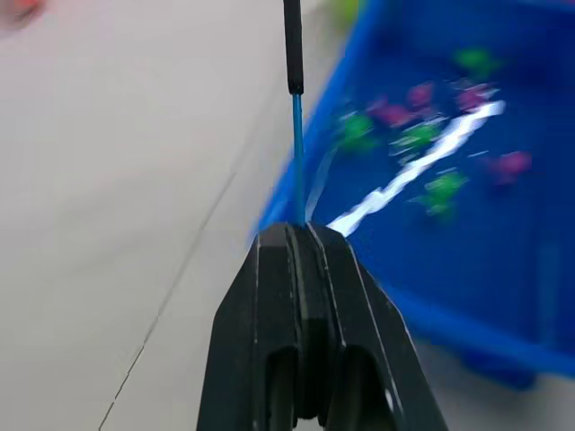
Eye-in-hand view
What is the direct line distance between the surface at (374, 286) and the surface at (303, 257) (m)? Just the number. 0.015
I'm trying to figure out how much farther back the surface at (429, 207) is than the surface at (303, 257). Any idea (m)? Just the number. 0.186
i need the depth for the surface at (374, 286)
In m, please. Just the number. 0.067
How far is the surface at (349, 282) away from the surface at (429, 207) (m)? Just the number. 0.214
Please report the distance between the lens and the surface at (469, 72). In m, please. Just the number. 0.307
How far does the surface at (311, 302) lie from the point of view of this shot (m)? Just the number. 0.063
